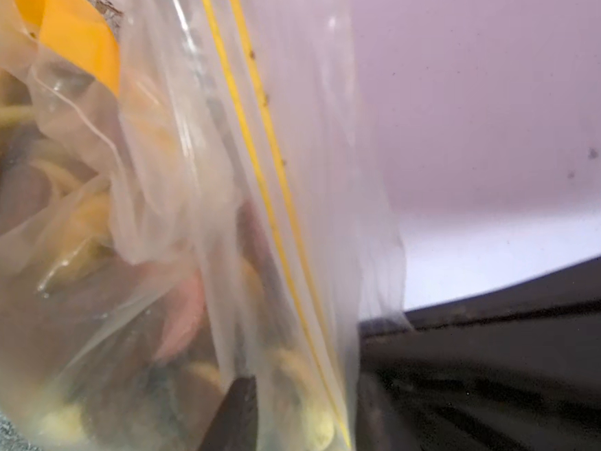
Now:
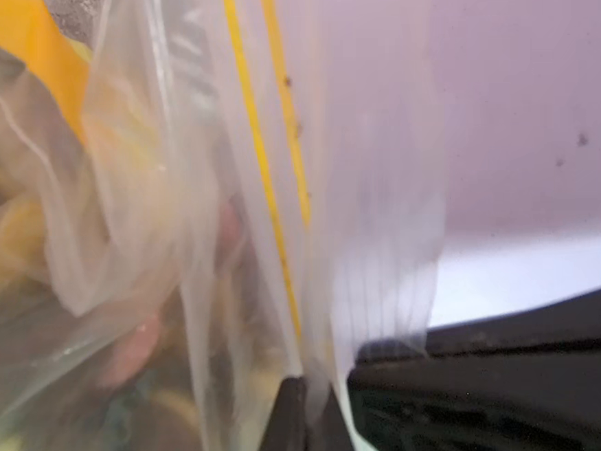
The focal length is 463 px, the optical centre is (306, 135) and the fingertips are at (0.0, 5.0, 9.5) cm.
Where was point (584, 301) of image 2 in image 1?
[559, 275]
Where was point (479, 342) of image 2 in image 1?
[460, 314]
